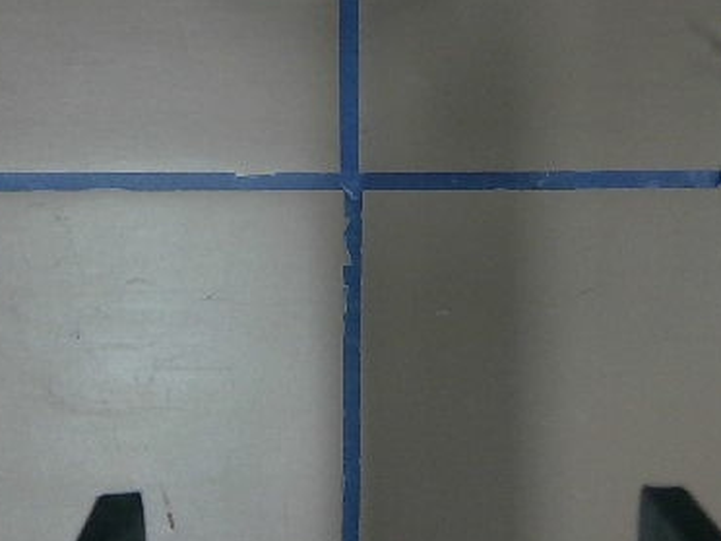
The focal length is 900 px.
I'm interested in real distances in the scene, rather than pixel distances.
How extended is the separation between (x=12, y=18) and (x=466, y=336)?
11.91 inches

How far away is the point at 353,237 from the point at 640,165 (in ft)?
0.53

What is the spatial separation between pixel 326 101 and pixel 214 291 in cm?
12.2

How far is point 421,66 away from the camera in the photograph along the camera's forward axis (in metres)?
0.48

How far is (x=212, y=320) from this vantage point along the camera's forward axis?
0.50 metres

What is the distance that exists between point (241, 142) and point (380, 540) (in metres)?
0.24

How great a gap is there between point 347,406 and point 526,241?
0.14 m

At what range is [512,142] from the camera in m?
0.49

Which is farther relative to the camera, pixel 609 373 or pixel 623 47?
pixel 609 373

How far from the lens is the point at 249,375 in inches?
20.11

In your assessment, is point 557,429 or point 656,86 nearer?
point 656,86

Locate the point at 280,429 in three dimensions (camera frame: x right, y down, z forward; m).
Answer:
(-0.046, 0.090, 0.519)

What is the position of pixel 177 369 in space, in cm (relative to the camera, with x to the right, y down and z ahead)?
(-10.3, 5.5, 50.7)

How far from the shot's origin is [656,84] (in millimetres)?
488

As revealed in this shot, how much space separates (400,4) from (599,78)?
11.6cm

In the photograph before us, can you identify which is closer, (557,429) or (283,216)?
(283,216)

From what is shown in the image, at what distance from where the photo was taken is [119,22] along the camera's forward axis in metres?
0.46

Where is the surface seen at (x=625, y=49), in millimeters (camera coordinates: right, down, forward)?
(143, -120, 483)

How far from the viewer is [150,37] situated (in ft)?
1.53

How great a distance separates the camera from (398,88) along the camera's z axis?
0.48 meters

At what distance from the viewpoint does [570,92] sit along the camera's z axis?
0.49 metres
